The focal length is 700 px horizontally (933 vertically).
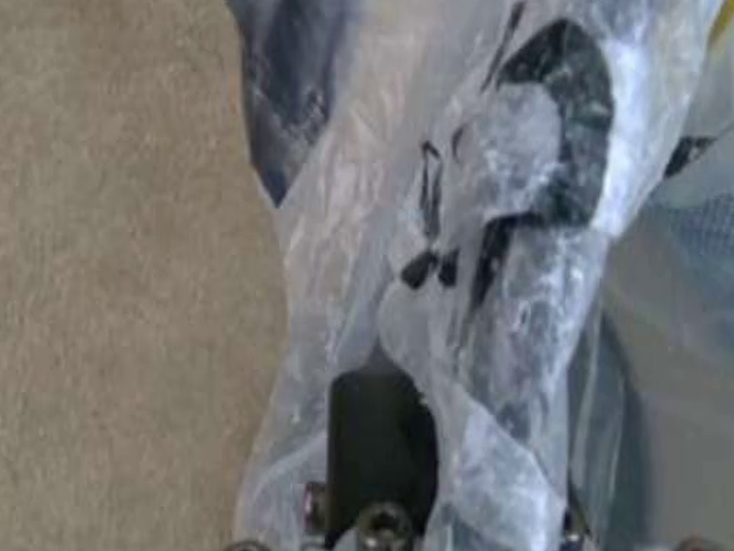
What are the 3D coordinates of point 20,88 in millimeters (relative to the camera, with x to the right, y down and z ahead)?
(-215, -86, 434)

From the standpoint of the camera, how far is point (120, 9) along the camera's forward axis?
0.456m

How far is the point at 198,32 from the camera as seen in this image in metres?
0.465

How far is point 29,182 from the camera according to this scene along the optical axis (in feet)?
1.395

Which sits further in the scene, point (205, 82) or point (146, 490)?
point (205, 82)

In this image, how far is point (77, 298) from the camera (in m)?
0.420

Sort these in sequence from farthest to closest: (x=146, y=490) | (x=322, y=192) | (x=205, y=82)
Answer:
(x=205, y=82) > (x=146, y=490) > (x=322, y=192)

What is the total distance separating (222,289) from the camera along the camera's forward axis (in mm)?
440

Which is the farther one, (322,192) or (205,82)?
(205,82)

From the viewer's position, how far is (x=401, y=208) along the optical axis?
0.486 feet

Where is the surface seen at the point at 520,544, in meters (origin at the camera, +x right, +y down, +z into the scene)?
(0.021, 0.027, 0.092)

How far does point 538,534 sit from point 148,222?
384 millimetres

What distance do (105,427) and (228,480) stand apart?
0.254 ft

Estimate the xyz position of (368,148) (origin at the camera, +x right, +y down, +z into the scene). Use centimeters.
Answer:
(0.0, -2.2, 16.6)

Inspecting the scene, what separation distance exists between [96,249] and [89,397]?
68mm

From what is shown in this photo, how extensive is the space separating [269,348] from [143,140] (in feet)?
0.416

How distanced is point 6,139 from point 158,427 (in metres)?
0.162

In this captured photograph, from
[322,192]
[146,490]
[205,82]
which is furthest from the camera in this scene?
[205,82]

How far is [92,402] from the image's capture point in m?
0.411

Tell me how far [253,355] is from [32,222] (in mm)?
147

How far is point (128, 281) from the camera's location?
0.428m

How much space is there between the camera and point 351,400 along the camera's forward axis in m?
0.130
